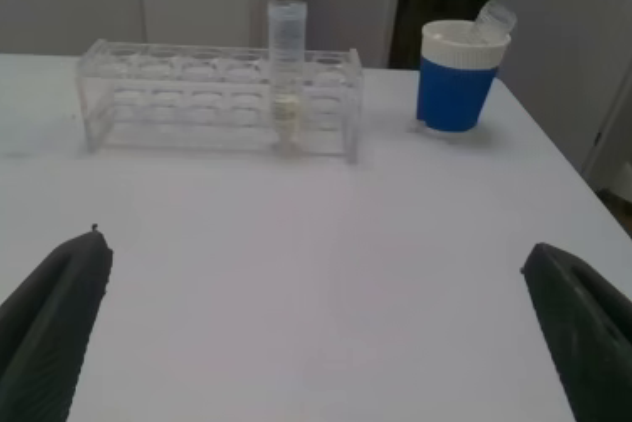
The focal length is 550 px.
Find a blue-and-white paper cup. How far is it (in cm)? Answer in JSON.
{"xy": [461, 63], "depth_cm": 47.2}
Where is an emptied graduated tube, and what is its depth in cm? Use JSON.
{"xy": [284, 10], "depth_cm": 42.4}
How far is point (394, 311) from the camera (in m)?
0.335
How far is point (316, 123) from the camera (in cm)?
49.8
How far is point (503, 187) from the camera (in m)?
0.455
